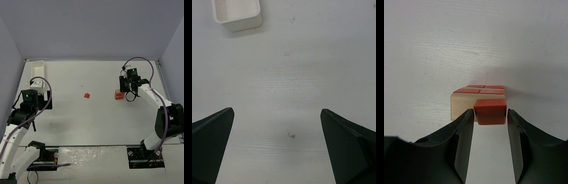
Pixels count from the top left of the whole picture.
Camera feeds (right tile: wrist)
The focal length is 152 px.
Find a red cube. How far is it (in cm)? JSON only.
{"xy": [490, 108], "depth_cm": 13.8}
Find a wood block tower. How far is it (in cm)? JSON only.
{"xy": [461, 104], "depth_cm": 16.0}
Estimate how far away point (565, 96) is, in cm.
24.1
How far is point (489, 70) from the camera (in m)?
0.241
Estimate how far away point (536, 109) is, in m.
0.247
